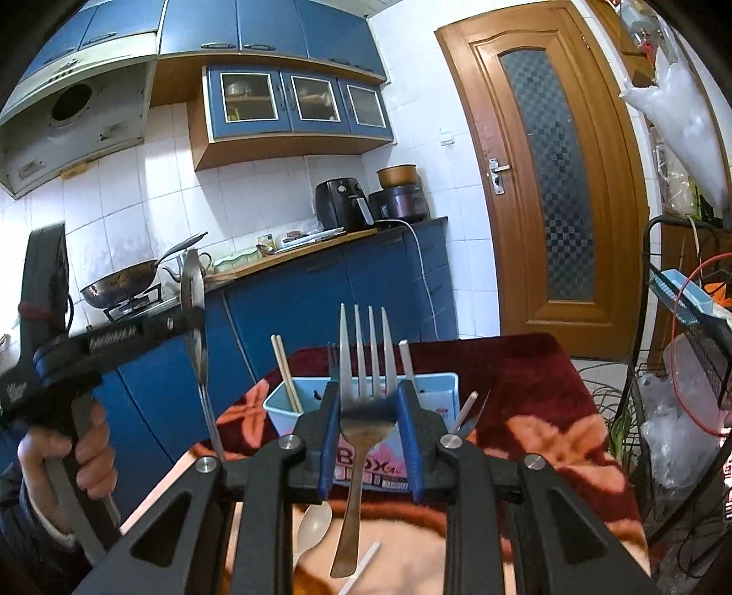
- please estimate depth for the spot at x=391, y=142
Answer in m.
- Around 1.490 m.
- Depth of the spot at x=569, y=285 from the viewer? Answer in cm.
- The spot at x=569, y=285 sits about 110.7 cm away.
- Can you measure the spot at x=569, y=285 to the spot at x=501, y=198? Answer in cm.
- roughly 54.2 cm
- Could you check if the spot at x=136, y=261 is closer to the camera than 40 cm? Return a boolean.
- false
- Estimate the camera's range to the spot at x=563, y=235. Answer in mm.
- Close to 1038 mm.
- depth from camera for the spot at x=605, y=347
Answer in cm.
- The spot at x=605, y=347 sits about 104.6 cm away.
